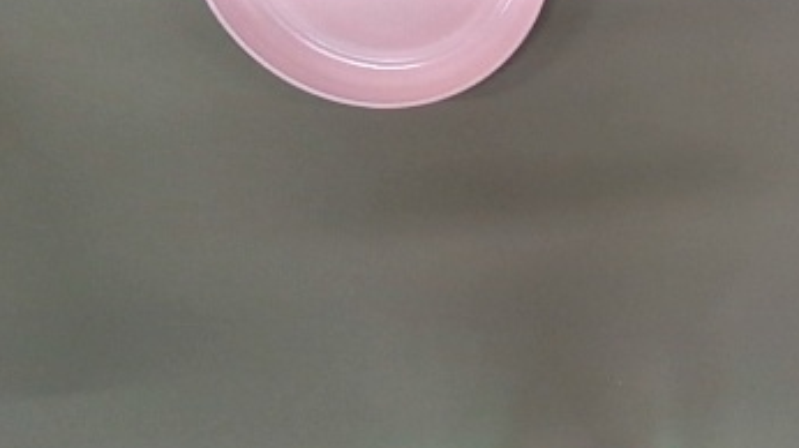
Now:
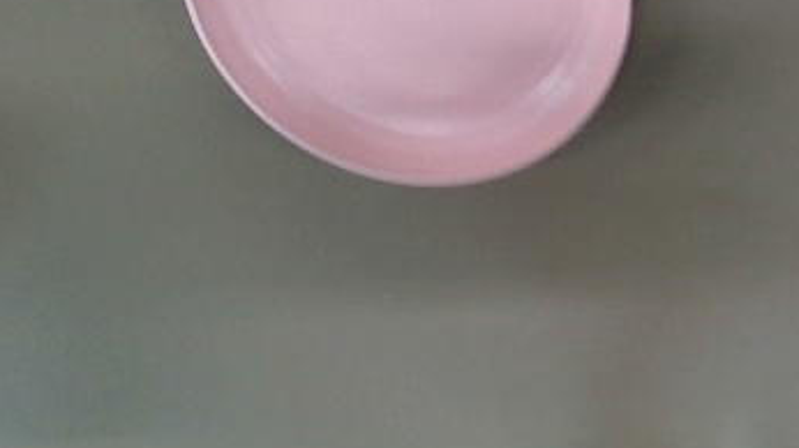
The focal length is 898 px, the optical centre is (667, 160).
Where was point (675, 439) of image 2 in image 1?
[606, 375]
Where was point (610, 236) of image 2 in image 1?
[542, 168]
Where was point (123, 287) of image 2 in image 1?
[100, 230]
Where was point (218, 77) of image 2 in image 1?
[202, 23]
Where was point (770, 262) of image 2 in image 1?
[681, 190]
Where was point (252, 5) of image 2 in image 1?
out of view
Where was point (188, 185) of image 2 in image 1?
[168, 126]
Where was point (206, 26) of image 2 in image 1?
out of view
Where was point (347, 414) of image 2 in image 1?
[302, 359]
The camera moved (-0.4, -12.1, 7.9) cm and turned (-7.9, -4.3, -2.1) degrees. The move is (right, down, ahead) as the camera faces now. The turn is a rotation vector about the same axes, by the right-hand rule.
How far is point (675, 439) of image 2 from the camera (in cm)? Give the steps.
Match in image 1: (606, 375)
Lens distortion: small
Corrected for the turn = (606, 375) rotated by (7.9, 4.3, 2.1) degrees = (669, 246)
Disparity in y = 246 − 439 = -193 px
Pixels from centre = 246 − 160 = 86 px
Depth = (focal length × move down − pixels from centre × move ahead) ÷ disparity = (898 × (-12.1) − 86 × 7.9) ÷ (-193) = (-10865.8 − 679.4) ÷ (-193) = -11545.2 ÷ (-193) = 59.8 cm
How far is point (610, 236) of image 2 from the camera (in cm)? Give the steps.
Match in image 1: (542, 168)
Lens distortion: small
Corrected for the turn = (542, 168) rotated by (7.9, 4.3, 2.1) degrees = (611, 41)
Disparity in y = 41 − 236 = -195 px
Pixels from centre = 41 − 160 = -119 px
Depth = (focal length × move down − pixels from centre × move ahead) ÷ disparity = (898 × (-12.1) − (-119) × 7.9) ÷ (-195) = (-10865.8 − (-940.1)) ÷ (-195) = -9925.7 ÷ (-195) = 50.9 cm
